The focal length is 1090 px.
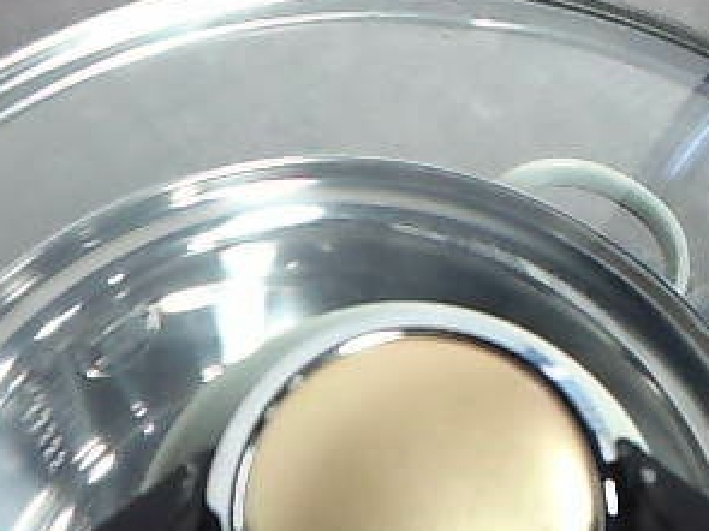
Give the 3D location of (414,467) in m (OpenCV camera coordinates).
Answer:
(0.006, 0.020, 0.110)

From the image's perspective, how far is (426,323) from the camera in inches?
4.66

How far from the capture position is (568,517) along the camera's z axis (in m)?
0.109

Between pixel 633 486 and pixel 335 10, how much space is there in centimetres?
10.7

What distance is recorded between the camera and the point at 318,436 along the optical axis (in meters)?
0.112

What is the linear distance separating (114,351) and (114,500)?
0.077 ft

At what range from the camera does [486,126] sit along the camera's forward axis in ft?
1.674

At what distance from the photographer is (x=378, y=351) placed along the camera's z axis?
116mm

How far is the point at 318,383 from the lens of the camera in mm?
114

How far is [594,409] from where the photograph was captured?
116 mm

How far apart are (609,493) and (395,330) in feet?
0.094

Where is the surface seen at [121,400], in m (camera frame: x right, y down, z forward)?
(-0.037, 0.022, 0.178)

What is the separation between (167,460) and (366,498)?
3.7 cm

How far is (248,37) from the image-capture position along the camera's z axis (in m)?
0.189

